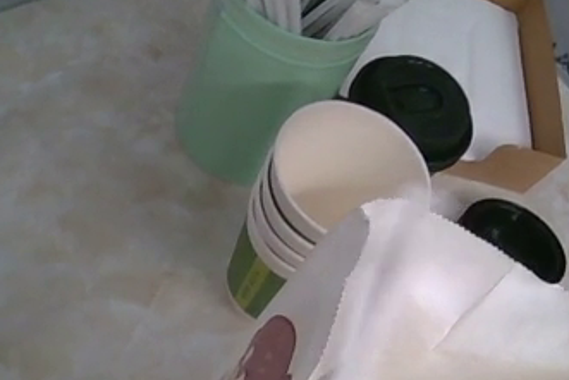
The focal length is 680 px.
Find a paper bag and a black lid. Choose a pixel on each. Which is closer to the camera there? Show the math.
Paper bag: pixel (516, 370), depth: about 21.8 cm
Black lid: pixel (408, 90), depth: about 44.4 cm
Comparison: 21.8 < 44.4
Closer: paper bag
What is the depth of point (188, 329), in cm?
45.5
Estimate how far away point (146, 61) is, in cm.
54.1
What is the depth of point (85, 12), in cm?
54.2
